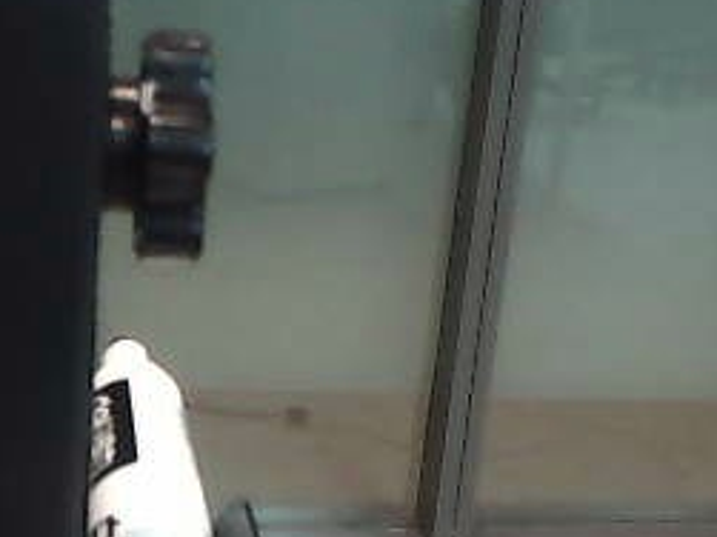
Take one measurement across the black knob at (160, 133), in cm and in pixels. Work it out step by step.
Real size ≈ 2.1 cm
Opposite edges: (156, 254), (165, 29)
Size in pixels = √((165 - 156)² + (254 - 29)²) = 225 px
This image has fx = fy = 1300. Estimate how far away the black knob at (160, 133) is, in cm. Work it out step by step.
Depth = focal length · real size / size in pixels = 1300 · 2.1 / 225 = 12.1 cm
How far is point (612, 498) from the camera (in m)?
1.840
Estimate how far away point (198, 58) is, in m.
0.119
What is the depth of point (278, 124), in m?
1.576
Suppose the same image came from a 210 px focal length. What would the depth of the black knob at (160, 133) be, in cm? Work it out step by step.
Depth = focal length · real size / size in pixels = 210 · 2.1 / 225 = 2.0 cm
